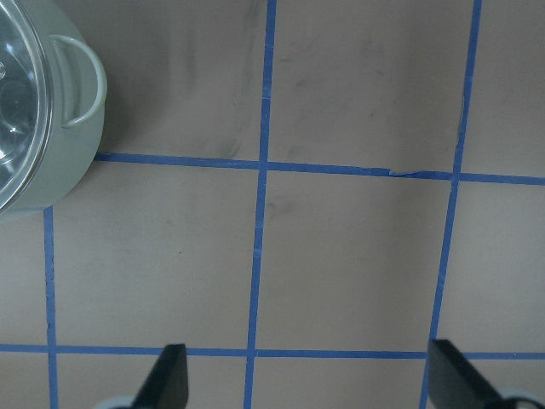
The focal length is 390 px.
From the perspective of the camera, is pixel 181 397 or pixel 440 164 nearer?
pixel 181 397

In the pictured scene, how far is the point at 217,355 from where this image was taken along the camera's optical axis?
0.495 m

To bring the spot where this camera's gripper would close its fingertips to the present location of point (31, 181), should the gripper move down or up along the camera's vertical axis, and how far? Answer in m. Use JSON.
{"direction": "up", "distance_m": 0.077}

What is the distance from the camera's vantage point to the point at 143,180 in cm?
45.1

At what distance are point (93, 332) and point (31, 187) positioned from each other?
220 mm

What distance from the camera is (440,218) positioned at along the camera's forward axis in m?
0.486

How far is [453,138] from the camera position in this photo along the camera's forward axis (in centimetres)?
47.0

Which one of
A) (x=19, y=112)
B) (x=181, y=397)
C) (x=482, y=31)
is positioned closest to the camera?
(x=181, y=397)

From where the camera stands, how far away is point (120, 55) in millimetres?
426

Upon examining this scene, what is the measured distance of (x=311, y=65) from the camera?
443 mm

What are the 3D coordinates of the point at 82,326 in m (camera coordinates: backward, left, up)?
(-0.476, 0.237, -0.152)

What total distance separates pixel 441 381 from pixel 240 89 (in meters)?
0.374

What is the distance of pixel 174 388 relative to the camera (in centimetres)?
12.7

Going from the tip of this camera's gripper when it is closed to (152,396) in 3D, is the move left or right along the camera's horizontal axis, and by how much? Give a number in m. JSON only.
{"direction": "left", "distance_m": 0.046}

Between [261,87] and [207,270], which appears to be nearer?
[261,87]

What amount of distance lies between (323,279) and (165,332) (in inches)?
8.07

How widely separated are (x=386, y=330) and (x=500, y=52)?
1.192 feet

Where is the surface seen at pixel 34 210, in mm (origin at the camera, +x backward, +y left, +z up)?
(-415, 257, -9)

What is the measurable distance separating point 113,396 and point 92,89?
37.6 centimetres

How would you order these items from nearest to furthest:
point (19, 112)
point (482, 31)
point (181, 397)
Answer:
point (181, 397) → point (19, 112) → point (482, 31)

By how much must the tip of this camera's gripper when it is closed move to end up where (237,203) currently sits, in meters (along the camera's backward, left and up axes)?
(-0.304, 0.059, 0.058)

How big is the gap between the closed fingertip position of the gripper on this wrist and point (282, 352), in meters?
0.366

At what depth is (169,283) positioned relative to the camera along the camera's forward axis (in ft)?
1.556

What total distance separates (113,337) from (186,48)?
1.159 ft

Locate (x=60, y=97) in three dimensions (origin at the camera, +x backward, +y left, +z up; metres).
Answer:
(-0.325, 0.180, 0.086)

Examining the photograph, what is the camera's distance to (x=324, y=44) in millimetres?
440

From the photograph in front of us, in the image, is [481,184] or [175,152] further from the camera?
[481,184]
